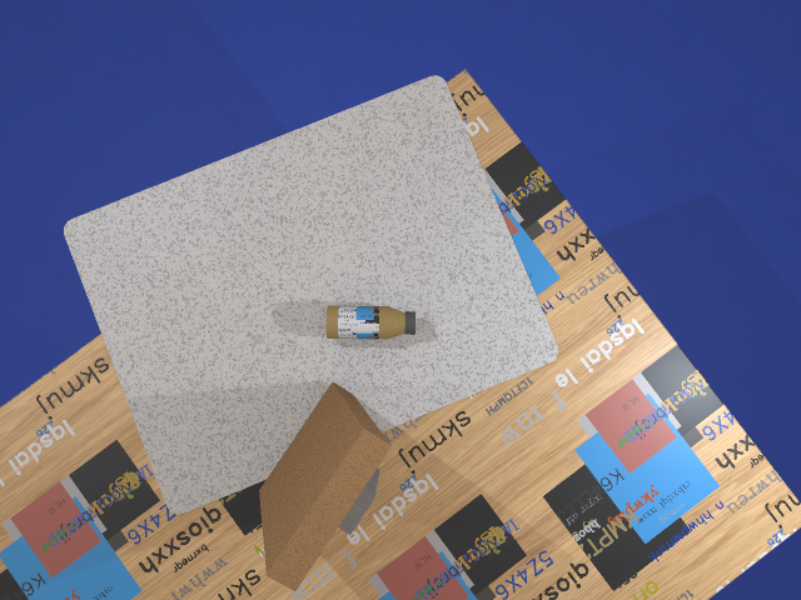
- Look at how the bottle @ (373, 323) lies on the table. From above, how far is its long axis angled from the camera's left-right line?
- 1°
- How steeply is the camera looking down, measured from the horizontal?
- 86°
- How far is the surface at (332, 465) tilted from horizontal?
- 73°
